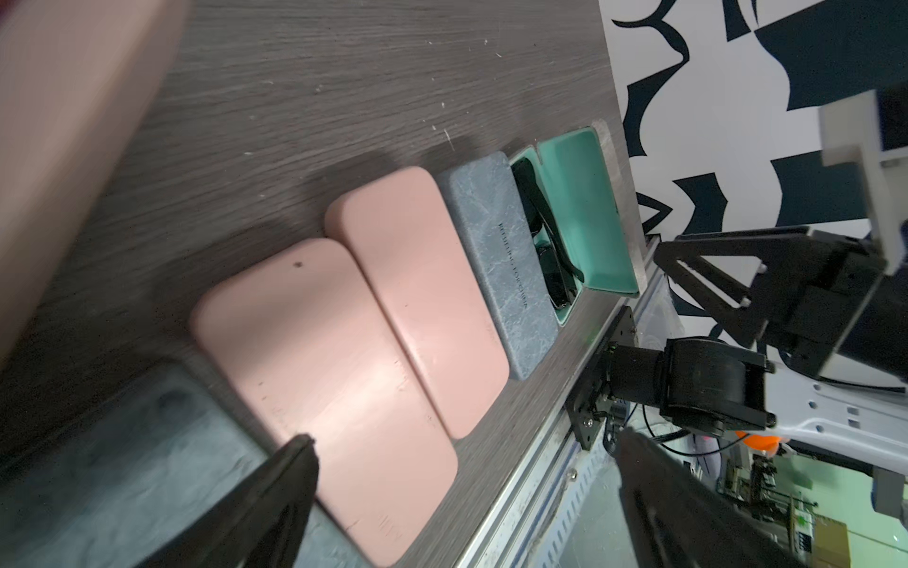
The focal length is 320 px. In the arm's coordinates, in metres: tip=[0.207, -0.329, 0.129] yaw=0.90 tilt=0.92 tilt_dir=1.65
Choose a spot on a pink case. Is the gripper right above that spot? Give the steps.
Pink case: pixel (291, 328)
Spot straight below the gripper: (346, 399)
Error right in the picture ≈ -0.026 m
Error up in the picture ≈ 0.033 m
Picture right, in the arm's axes = (cos(yaw), sin(yaw)) = (cos(0.90), sin(0.90)) = (0.622, 0.783)
Picture up, in the arm's axes = (-sin(yaw), cos(yaw)) = (-0.783, 0.622)
Move = error right × picture right + error up × picture up = -0.026 × (0.622, 0.783) + 0.033 × (-0.783, 0.622) = (-0.042, 0.000) m
New position = tip + move = (0.207, -0.329) + (-0.042, 0.000) = (0.165, -0.329) m
Distance to move = √((-0.042)² + 0.000²) = 0.042 m
Lined up (within 0.02 m)? 0.042 ≥ 0.02, so no
